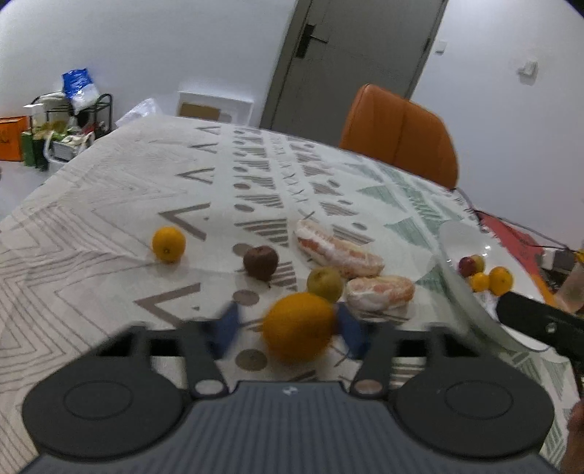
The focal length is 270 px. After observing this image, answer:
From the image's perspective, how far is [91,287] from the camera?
140 mm

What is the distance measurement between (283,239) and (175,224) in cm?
9.2

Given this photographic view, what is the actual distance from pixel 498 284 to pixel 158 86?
5.876 feet

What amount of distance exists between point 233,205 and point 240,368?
0.151 metres

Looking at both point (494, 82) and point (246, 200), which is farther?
point (494, 82)

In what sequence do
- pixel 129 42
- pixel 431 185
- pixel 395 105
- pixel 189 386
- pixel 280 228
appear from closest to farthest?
pixel 189 386
pixel 280 228
pixel 431 185
pixel 395 105
pixel 129 42

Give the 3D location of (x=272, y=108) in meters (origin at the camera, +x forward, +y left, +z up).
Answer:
(1.501, 0.103, 0.820)

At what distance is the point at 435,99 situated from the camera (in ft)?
4.160

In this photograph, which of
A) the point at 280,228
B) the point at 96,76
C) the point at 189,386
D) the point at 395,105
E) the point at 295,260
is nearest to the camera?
the point at 189,386

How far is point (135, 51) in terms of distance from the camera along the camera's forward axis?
1123 mm

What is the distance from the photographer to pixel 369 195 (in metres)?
0.362

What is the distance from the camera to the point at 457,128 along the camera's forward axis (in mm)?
1110

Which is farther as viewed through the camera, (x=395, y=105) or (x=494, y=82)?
(x=494, y=82)

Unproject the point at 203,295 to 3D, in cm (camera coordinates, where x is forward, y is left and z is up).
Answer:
(17.1, 5.7, -3.4)

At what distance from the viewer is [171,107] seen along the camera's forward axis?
1.407 meters

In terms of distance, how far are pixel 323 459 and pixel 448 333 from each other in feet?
0.230

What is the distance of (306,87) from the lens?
4.709ft

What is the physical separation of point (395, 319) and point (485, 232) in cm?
37.2

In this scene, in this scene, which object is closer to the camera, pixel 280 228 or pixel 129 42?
pixel 280 228

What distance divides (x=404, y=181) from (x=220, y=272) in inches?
16.31

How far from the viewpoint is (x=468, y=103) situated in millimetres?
1015

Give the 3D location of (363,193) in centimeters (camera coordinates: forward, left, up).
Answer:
(36.0, -10.2, 6.9)

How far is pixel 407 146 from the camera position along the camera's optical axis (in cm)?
77.4
